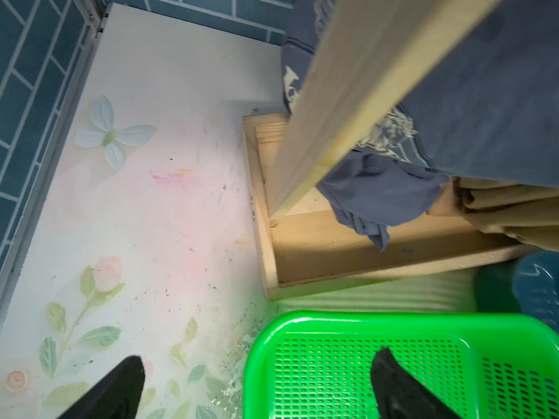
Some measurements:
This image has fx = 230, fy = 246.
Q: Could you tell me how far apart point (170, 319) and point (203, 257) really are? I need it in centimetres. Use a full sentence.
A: The distance separating point (170, 319) and point (203, 257) is roughly 9.0 cm.
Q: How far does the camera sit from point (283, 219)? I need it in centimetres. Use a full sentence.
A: Point (283, 219) appears at a camera distance of 36.1 cm.
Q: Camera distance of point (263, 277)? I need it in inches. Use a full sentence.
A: From the lens, point (263, 277) is about 12.5 in away.
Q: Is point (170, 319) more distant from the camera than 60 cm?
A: Nope
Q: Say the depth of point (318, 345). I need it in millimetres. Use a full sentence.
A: Point (318, 345) lies at roughly 327 mm from the camera.
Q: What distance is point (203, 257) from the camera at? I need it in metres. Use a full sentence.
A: The estimated depth of point (203, 257) from the camera is 0.330 m.
